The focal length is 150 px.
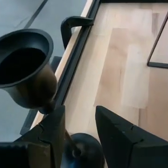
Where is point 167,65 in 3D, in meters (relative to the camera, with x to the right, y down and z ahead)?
(0.157, -0.035, 0.306)

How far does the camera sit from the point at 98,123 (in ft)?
0.330

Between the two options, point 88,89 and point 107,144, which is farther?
point 88,89

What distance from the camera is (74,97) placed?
279 mm

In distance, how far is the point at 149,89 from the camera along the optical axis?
280 millimetres

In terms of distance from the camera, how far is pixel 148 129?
24.0cm

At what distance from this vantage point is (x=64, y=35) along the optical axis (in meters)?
0.394

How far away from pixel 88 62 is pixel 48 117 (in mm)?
253

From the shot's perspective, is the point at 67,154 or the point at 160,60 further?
the point at 160,60

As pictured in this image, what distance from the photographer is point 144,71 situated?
304 millimetres

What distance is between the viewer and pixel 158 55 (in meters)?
0.323

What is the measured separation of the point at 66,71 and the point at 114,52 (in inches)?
4.54

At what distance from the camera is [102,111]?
0.313 feet

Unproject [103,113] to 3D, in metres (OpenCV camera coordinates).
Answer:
(0.011, 0.018, 0.093)

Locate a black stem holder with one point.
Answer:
(21,70)

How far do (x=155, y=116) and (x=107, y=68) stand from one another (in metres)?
0.123

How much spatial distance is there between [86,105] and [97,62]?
0.334ft

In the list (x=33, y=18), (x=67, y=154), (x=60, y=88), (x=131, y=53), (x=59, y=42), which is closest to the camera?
(x=67, y=154)
